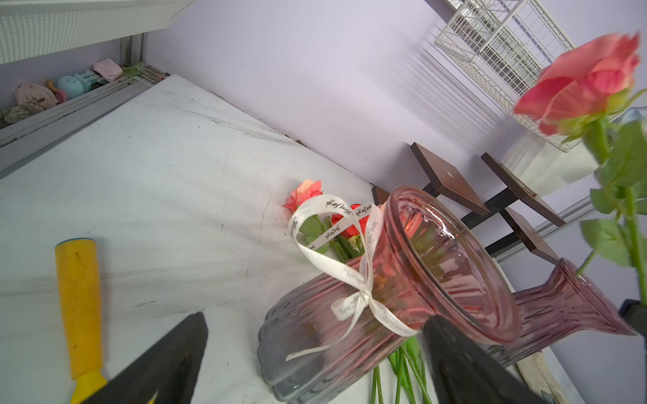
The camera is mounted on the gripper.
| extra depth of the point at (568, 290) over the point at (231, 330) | 51 mm. |
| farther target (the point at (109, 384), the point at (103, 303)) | The point at (103, 303). |
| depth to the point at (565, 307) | 299 mm. |
